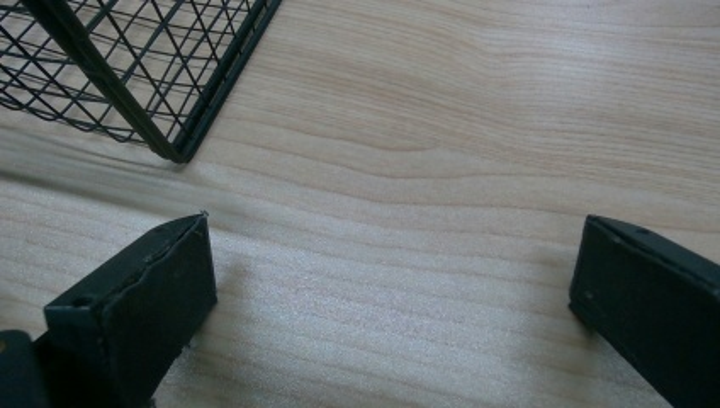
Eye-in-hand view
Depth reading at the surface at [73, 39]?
7.0 centimetres
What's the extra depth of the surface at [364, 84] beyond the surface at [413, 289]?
3.3 centimetres
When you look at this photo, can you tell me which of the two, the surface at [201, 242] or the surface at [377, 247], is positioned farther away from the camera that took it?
the surface at [377, 247]
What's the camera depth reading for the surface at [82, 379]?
5.4 centimetres
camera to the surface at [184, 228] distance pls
7.4 centimetres
